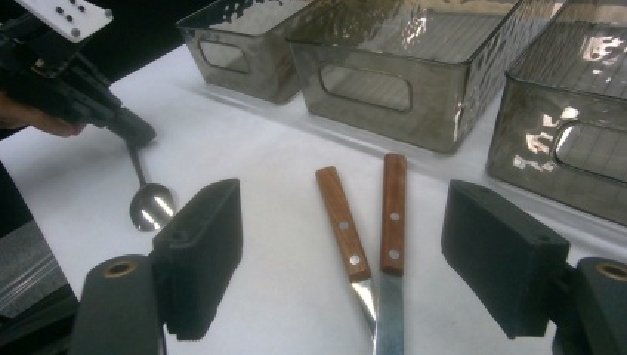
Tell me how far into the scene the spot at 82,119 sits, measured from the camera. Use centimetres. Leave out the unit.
28.7

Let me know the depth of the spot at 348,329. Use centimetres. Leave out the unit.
17.5

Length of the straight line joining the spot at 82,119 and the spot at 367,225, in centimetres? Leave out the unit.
26.8

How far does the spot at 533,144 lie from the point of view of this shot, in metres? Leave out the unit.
0.184

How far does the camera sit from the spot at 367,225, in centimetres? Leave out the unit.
21.8

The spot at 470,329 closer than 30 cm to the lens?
yes

